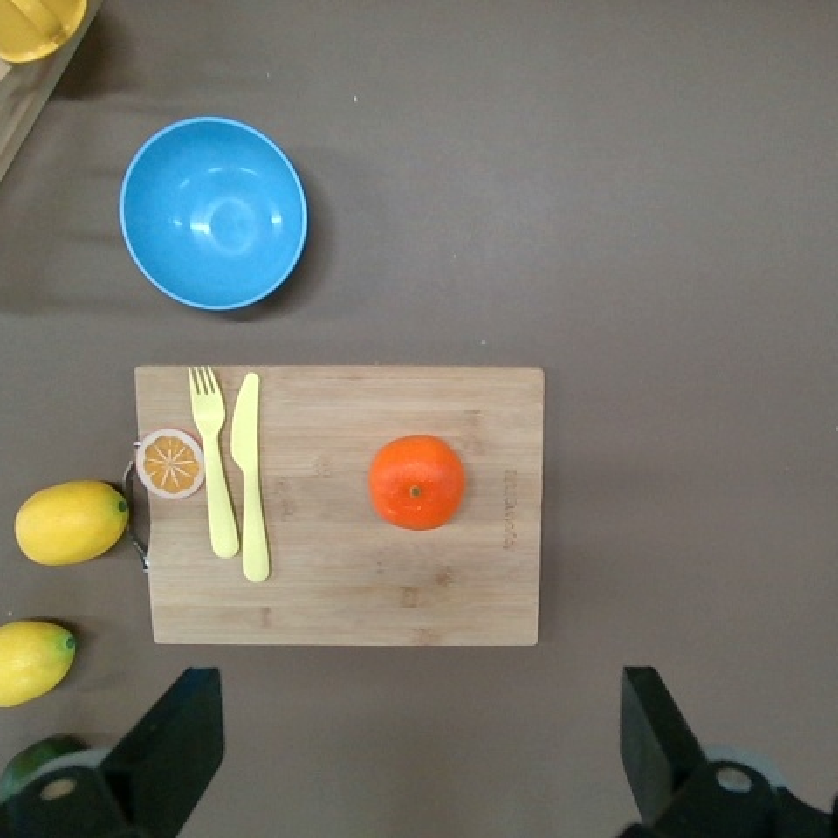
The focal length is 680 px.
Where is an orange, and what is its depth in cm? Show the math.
Pixel: (416, 475)
Opposite edges: (369, 482), (465, 482)
Size in pixels = 465 - 369 = 96 px
Actual size: about 7.2 cm
Distance = focal length * actual size / size in pixels = 680 * 7.2 / 96 = 51.0 cm
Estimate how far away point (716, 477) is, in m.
0.572
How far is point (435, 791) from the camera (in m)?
0.611
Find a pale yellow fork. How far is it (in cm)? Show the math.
Pixel: (206, 400)
Opposite edges: (202, 367), (229, 557)
Size in pixels = sqrt((229 - 202)^2 + (557 - 367)^2) = 192 px
Actual size: about 15.7 cm
Distance = focal length * actual size / size in pixels = 680 * 15.7 / 192 = 55.6 cm
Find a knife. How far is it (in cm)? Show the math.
Pixel: (245, 418)
Opposite edges: (243, 381), (254, 580)
Size in pixels = sqrt((254 - 243)^2 + (580 - 381)^2) = 199 px
Actual size: about 16.5 cm
Distance = focal length * actual size / size in pixels = 680 * 16.5 / 199 = 56.4 cm
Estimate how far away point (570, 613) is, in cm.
58.8
